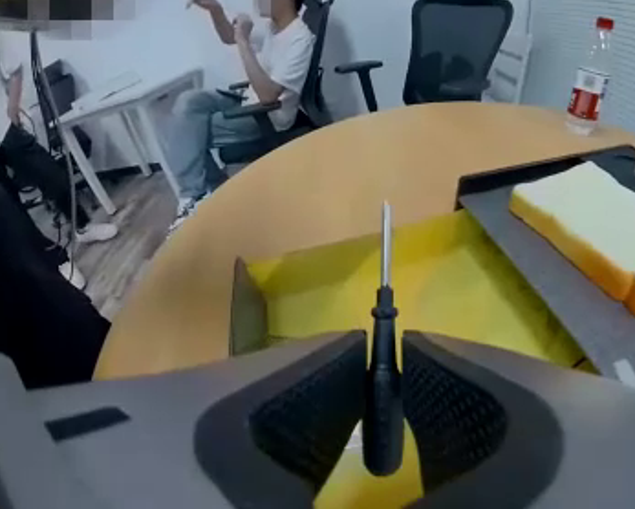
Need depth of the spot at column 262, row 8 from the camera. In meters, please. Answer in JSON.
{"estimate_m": 0.954}

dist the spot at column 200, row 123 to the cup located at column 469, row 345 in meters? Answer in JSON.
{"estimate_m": null}

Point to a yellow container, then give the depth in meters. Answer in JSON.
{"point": [465, 277], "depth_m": 0.214}

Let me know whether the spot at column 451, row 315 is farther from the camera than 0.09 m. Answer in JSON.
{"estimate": true}

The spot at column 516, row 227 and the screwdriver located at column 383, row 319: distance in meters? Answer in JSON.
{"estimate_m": 0.128}

